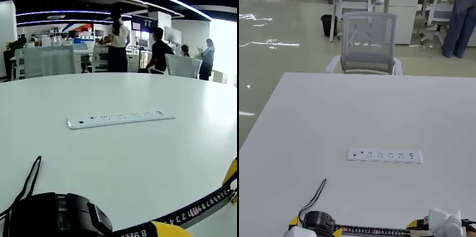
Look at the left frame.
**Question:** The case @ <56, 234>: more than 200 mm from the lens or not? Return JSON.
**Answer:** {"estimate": false}

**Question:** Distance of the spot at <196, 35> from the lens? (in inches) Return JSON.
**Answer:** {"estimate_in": 208.8}

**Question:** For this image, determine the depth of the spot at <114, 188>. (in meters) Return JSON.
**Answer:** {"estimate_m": 0.225}

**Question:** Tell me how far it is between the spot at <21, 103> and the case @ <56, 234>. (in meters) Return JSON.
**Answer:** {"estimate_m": 0.494}

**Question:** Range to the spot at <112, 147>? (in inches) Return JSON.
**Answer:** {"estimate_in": 12.5}

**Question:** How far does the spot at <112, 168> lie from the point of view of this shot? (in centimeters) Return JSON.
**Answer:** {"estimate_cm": 26.2}

